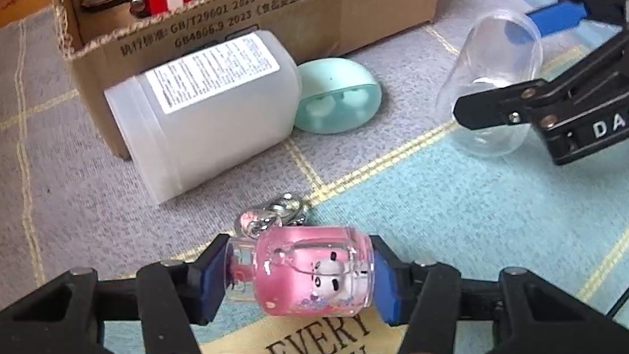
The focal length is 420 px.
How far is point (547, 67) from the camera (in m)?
0.280
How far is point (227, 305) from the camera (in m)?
0.173
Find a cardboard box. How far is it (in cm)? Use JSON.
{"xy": [333, 6], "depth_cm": 23.3}
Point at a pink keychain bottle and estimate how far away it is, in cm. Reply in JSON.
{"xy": [293, 270], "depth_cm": 12.7}
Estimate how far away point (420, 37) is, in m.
0.296
